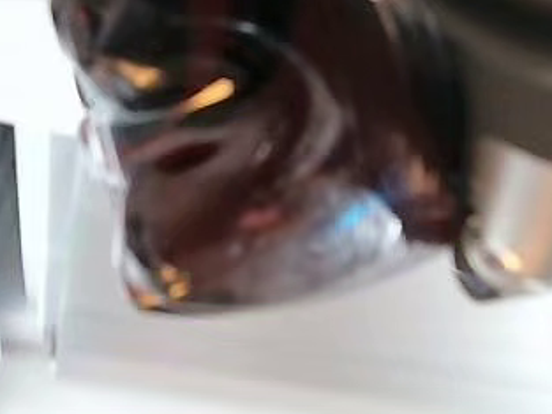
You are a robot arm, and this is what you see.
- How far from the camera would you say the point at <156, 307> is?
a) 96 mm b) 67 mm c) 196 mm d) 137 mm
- a
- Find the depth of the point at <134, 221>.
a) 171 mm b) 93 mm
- b
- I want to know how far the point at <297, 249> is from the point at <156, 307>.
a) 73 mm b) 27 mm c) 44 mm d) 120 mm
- b
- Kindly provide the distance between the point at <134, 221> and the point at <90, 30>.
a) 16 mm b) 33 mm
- b
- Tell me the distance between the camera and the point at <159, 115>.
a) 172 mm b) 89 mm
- b
